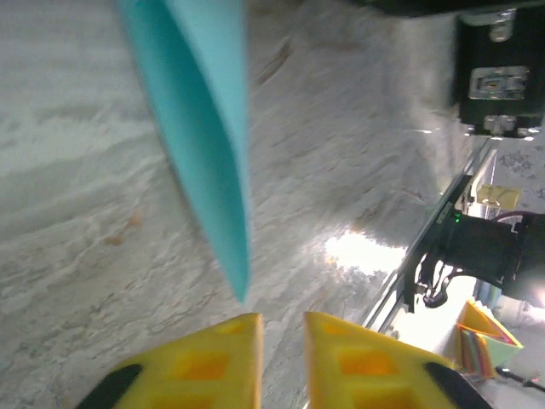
need distance point [470, 166] to point [250, 99]
[mm] Roughly is fine. Return JSON. Answer: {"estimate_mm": 425}
Point [323, 308] — depth in mm? Roughly is fine. Return JSON. Answer: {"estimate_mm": 203}
how far away is point [513, 239] from the camera in this shot
[mm] Roughly is fine. Return JSON. Answer: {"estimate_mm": 329}
In the actual world, point [53, 184] is how far from point [155, 377] in mm? Roughly is fine. Return JSON. Answer: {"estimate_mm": 51}
does the camera sit more than 100mm from point [53, 184]
Return JSON. Answer: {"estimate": false}
